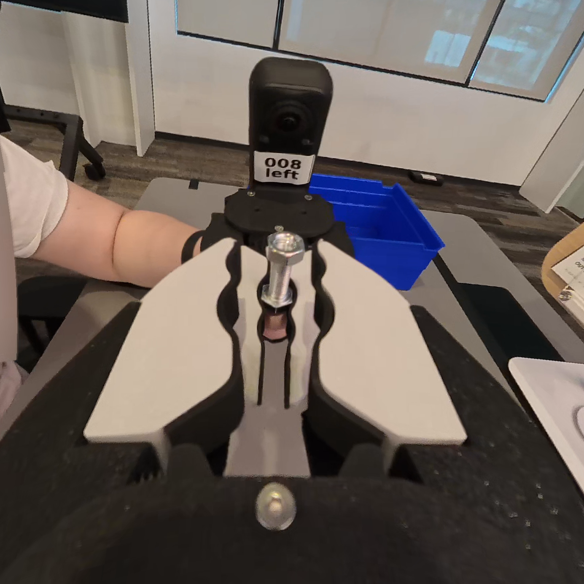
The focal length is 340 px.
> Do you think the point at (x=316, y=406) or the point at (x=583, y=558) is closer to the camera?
The nearer one is the point at (x=583, y=558).
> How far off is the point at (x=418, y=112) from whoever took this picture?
I'd estimate 273 centimetres.
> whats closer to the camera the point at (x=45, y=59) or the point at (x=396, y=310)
The closer one is the point at (x=396, y=310).
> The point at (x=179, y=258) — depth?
Roughly 38 centimetres from the viewpoint.
